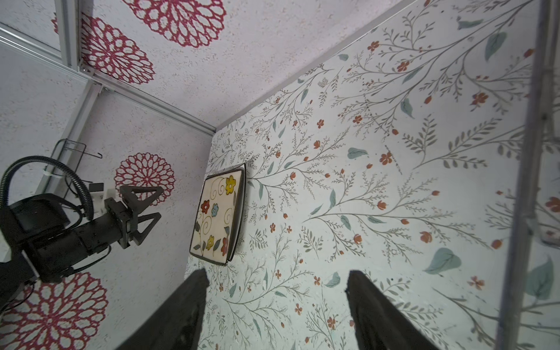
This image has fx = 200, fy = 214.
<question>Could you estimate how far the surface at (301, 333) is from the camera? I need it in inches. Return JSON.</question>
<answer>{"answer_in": 11.4}</answer>
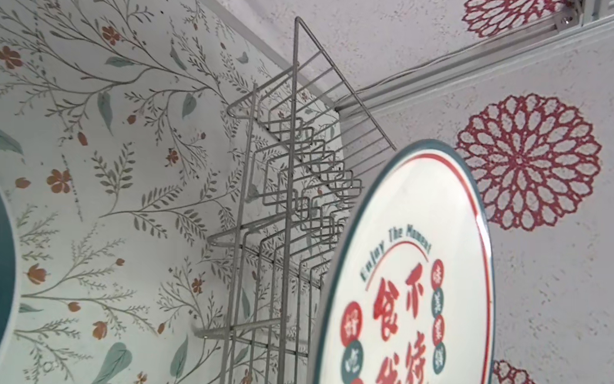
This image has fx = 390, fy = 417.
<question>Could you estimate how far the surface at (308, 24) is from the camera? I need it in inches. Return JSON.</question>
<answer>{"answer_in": 23.3}</answer>
